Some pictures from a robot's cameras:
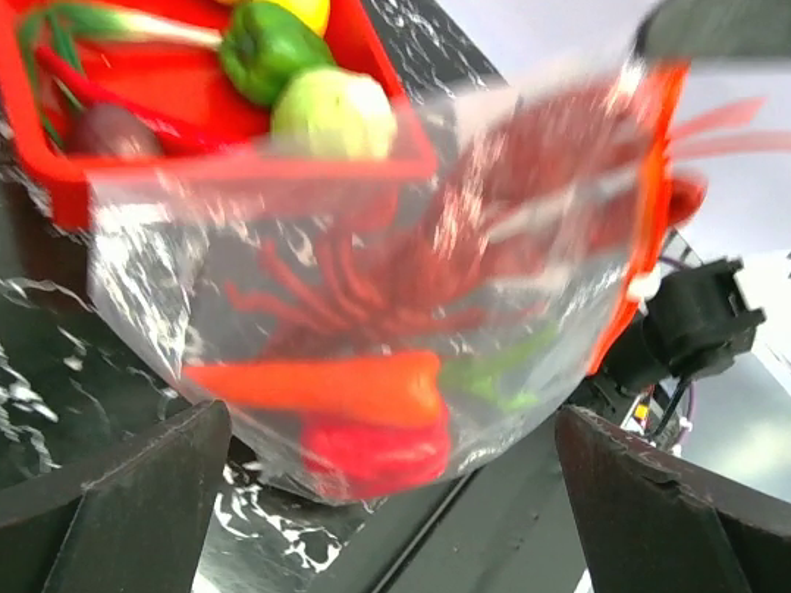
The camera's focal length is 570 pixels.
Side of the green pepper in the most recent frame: left.
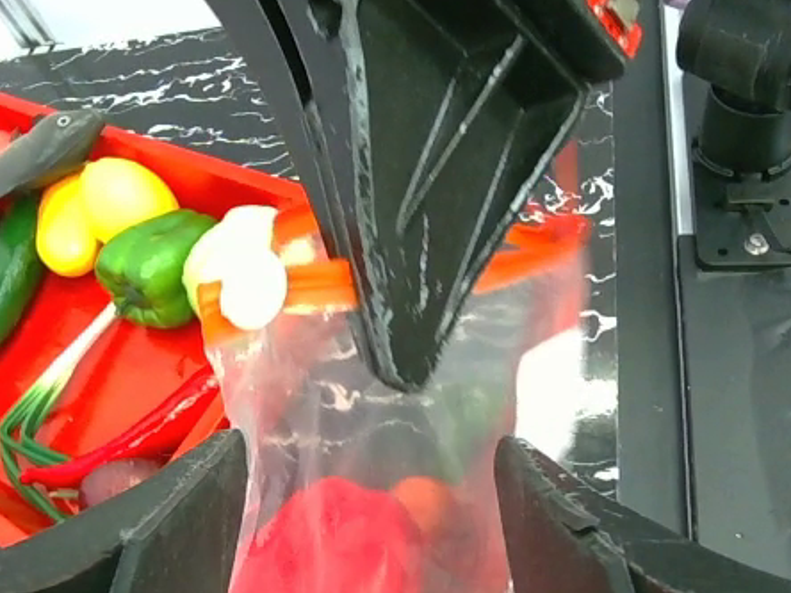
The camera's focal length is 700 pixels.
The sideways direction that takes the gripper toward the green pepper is left.
